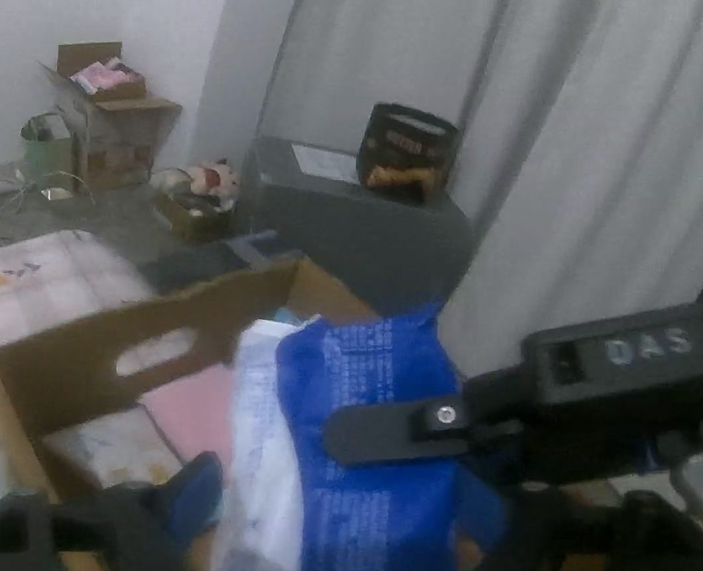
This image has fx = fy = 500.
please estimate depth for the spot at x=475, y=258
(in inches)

Roughly 51.9 in

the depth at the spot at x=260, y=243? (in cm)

Roughly 76.7 cm

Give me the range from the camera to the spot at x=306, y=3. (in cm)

Roughly 147.8 cm

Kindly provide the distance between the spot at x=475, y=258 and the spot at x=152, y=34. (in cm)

Roughly 136.1 cm

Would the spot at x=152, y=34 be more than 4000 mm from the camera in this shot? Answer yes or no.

No

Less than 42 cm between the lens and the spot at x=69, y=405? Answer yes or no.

Yes

